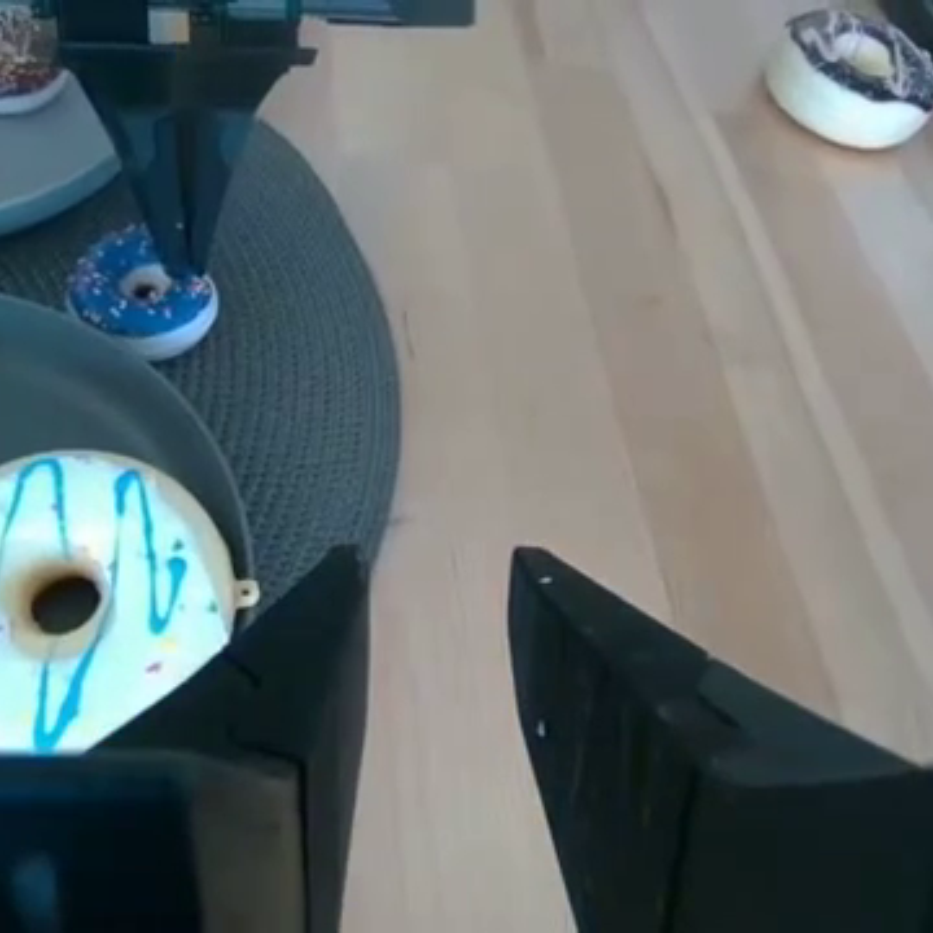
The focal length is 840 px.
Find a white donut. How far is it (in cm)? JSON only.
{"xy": [856, 81], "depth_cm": 39.1}
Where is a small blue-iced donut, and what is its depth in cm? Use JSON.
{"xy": [151, 309], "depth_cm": 26.8}
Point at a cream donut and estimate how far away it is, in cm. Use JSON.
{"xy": [9, 688], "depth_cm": 18.3}
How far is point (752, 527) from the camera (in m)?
0.28
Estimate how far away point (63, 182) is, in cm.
28.2
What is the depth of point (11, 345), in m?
0.26
